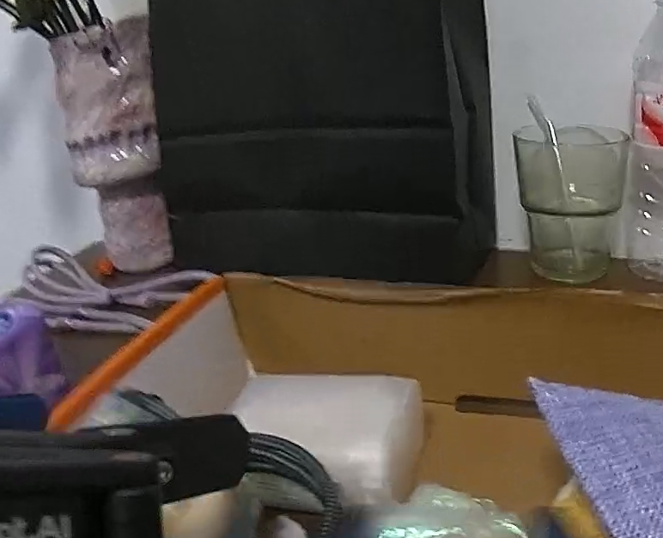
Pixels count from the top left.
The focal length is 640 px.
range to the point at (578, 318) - 0.284 meters
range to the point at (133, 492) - 0.087 meters
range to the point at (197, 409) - 0.334 meters
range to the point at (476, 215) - 0.463 meters
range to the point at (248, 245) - 0.512 meters
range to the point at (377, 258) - 0.467 meters
